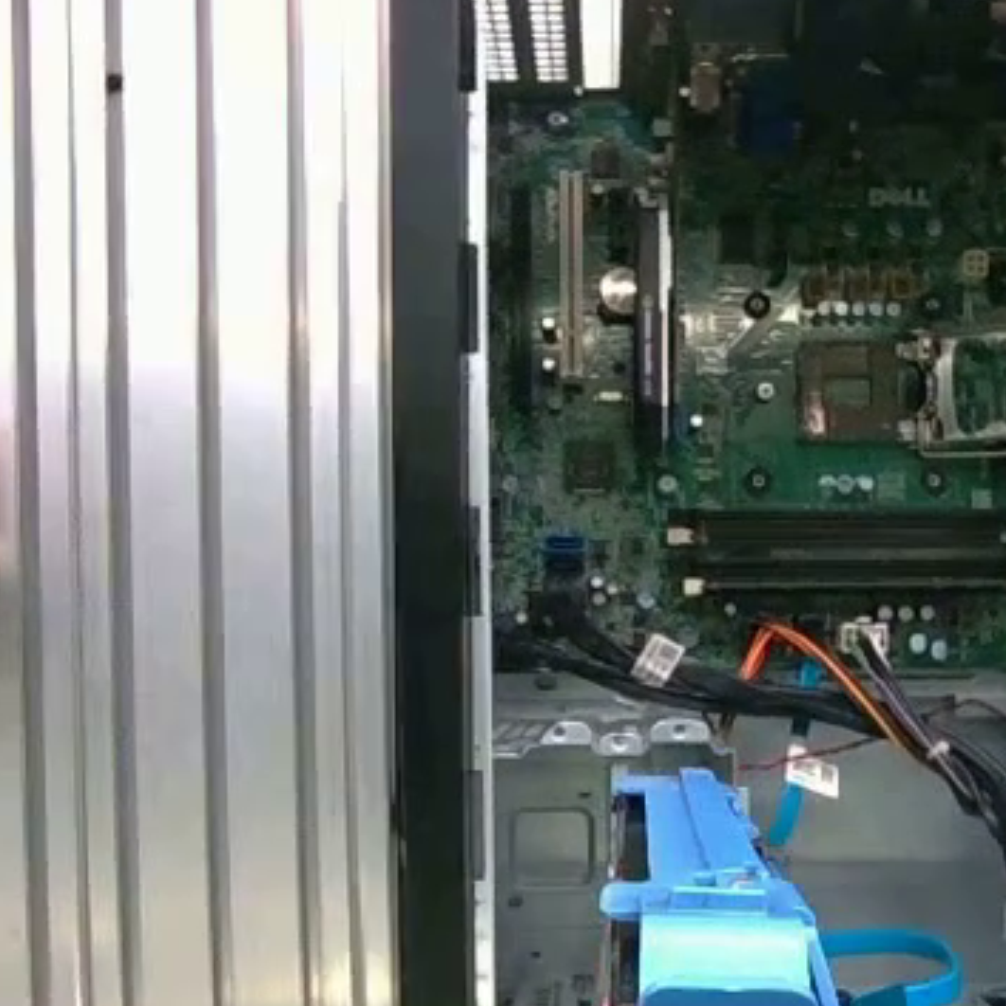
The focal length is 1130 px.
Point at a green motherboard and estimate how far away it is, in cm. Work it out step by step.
Position in the image: (782, 376)
Endpoints: (766, 616), (787, 145)
Apparent size = √((787 − 766)² + (616 − 145)²) = 471 px
True size ≈ 20.1 cm
Distance from the camera = focal length × true size ÷ apparent size = 1130 × 20.1 ÷ 471 = 48.2 cm
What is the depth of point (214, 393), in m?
0.497
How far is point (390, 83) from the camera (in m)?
0.318
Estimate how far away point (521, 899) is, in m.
0.491
